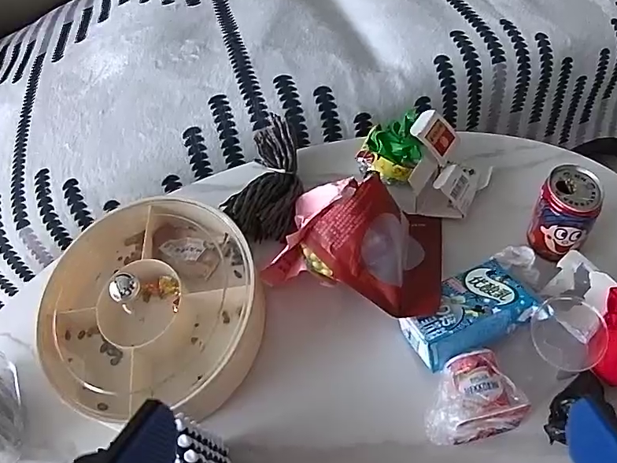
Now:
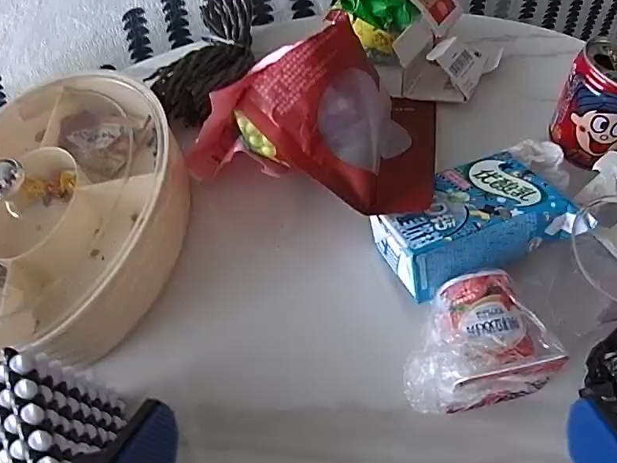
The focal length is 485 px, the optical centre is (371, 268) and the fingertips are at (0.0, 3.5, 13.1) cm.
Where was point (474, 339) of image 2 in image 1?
[468, 396]
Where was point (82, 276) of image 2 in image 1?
[187, 358]
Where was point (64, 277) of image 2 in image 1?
[173, 359]
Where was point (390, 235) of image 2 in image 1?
[413, 328]
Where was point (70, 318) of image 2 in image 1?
[193, 392]
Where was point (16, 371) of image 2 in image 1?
[178, 430]
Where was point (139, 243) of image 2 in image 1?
[241, 340]
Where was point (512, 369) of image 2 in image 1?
[493, 414]
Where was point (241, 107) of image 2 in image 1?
[305, 242]
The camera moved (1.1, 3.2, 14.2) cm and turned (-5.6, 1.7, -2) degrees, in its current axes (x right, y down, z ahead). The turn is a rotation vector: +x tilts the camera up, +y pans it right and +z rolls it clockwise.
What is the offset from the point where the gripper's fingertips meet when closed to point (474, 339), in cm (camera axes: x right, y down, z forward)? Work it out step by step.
Match in image 1: (468, 396)
Lens distortion: too large to triangulate
Depth ≈ 24.2 cm
Right of the camera = (x - centre x) × depth / focal length = (474 - 371) × 24.2 / 485 = 5.1 cm
Down from the camera = (y - centre y) × depth / focal length = (339 - 268) × 24.2 / 485 = 3.5 cm
Offset = (right, down, depth) - fingertips = (5.1, 3.5, 24.2) - (0.0, 3.5, 13.1) = (5.1, 0.0, 11.1) cm
Would the fingertips close on that exact spot? no
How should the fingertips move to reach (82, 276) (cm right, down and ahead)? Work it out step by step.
Match in image 1: (187, 358)
Lens distortion: too large to triangulate
Depth ≈ 29.5 cm
Right of the camera ≈ -20.2 cm
Down from the camera ≈ 0.6 cm
Offset = (right, down, depth) - fingertips = (-20.2, 0.6, 29.5) - (0.0, 3.5, 13.1) = (-20.2, -2.9, 16.4) cm
Would the fingertips close on that exact spot? no
